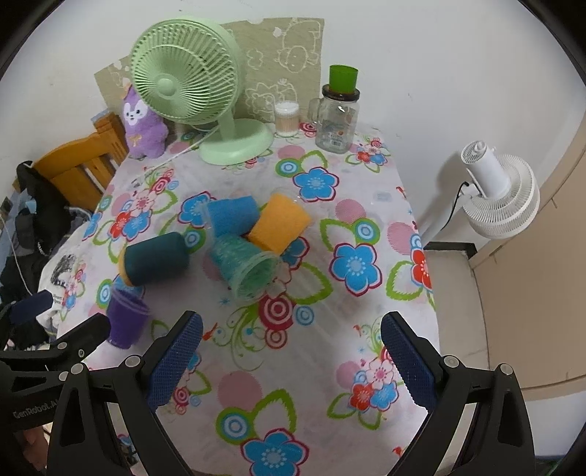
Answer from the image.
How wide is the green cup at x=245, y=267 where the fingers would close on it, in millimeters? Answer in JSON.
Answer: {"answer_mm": 60}
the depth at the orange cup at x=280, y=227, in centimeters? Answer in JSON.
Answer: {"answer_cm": 29.7}
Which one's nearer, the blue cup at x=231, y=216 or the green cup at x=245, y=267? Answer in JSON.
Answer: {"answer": "green cup"}
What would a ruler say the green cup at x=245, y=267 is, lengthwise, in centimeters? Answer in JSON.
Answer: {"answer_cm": 9.1}
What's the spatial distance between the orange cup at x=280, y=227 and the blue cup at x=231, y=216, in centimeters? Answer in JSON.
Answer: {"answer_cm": 7.2}
